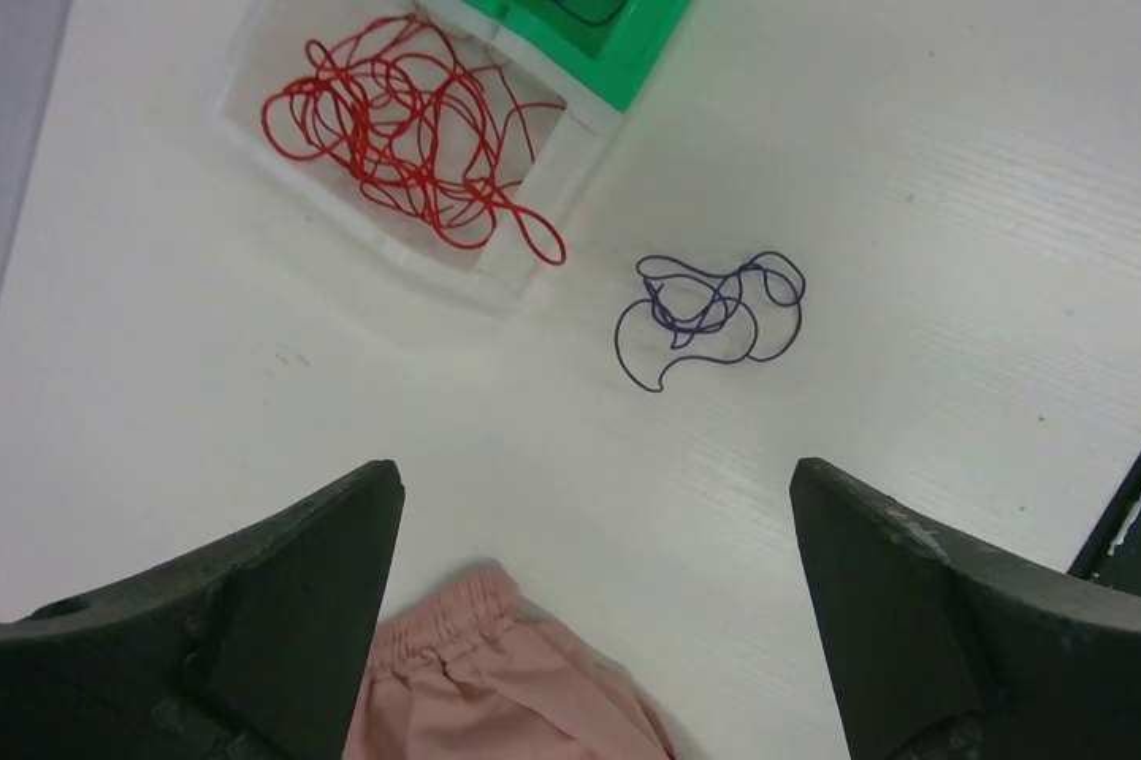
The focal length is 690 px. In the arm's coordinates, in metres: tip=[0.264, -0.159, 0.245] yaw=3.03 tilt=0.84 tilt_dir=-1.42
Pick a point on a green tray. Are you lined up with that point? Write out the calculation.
Green tray: at (609, 54)
Spot straight below the gripper: (717, 382)
Gap right in the image ≈ -0.047 m
Gap up in the image ≈ 0.161 m
Image right, in the arm's axes = (cos(yaw), sin(yaw)) = (cos(3.03), sin(3.03)) = (-0.994, 0.111)
Image up, in the arm's axes = (-sin(yaw), cos(yaw)) = (-0.111, -0.994)
Move = gap right × image right + gap up × image up = -0.047 × (-0.994, 0.111) + 0.161 × (-0.111, -0.994) = (0.029, -0.165) m
Target = tip + move = (0.264, -0.159) + (0.029, -0.165) = (0.293, -0.324) m
Length of the move = √(0.029² + (-0.165)²) = 0.168 m
Lined up (within 0.02 m)? 0.168 ≥ 0.02, so no
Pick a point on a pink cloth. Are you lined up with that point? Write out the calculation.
Pink cloth: at (487, 687)
Spot straight below the gripper: (717, 382)
Gap right in the image ≈ -0.129 m
Gap up in the image ≈ -0.178 m
Image right, in the arm's axes = (cos(yaw), sin(yaw)) = (cos(3.03), sin(3.03)) = (-0.994, 0.111)
Image up, in the arm's axes = (-sin(yaw), cos(yaw)) = (-0.111, -0.994)
Move = gap right × image right + gap up × image up = -0.129 × (-0.994, 0.111) + (-0.178) × (-0.111, -0.994) = (0.148, 0.163) m
Target = tip + move = (0.264, -0.159) + (0.148, 0.163) = (0.412, 0.004) m
Length of the move = √(0.148² + 0.163²) = 0.220 m
Lined up (within 0.02 m)? 0.220 ≥ 0.02, so no
